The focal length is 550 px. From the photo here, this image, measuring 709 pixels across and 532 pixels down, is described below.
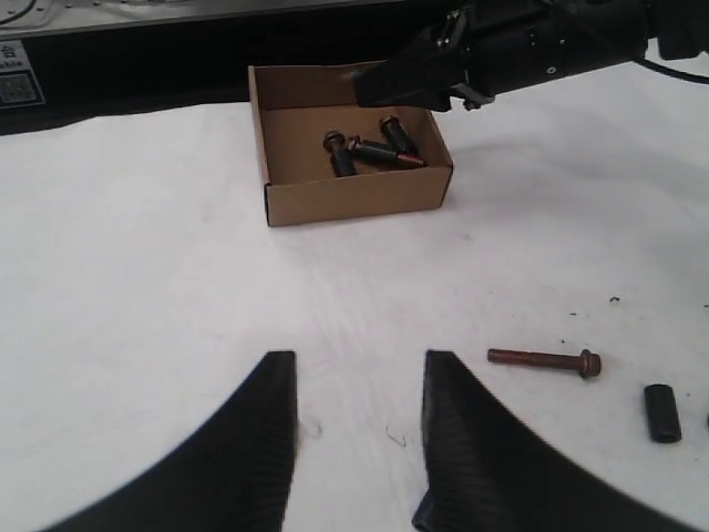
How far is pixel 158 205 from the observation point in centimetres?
45.0

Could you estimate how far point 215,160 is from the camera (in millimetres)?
487

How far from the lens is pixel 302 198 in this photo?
0.425 metres

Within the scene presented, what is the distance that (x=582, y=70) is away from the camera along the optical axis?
1.153 ft

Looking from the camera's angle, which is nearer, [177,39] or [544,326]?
[544,326]

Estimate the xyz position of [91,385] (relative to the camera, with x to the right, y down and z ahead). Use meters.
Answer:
(-0.169, 0.091, 0.353)

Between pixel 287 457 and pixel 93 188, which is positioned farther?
pixel 93 188

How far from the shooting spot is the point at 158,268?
412 millimetres

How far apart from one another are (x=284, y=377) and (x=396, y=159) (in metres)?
0.399

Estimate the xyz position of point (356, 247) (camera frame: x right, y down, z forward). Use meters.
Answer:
(0.001, 0.004, 0.439)

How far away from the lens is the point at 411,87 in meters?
0.370

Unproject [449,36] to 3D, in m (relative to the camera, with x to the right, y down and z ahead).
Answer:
(0.060, -0.131, 0.349)

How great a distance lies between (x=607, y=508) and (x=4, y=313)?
1.368ft

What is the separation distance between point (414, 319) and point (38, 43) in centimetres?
42.5

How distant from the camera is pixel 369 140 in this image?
0.517 meters

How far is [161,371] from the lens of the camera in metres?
0.362

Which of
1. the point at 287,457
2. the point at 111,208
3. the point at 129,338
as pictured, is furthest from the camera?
the point at 111,208

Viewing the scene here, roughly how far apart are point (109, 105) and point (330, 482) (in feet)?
1.436

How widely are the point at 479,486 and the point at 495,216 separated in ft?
1.351

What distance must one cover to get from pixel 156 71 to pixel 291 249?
0.266 meters

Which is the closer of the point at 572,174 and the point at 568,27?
the point at 568,27

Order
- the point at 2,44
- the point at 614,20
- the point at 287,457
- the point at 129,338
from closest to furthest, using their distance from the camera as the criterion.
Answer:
the point at 287,457 < the point at 614,20 < the point at 129,338 < the point at 2,44

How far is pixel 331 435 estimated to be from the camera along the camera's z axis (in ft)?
1.129
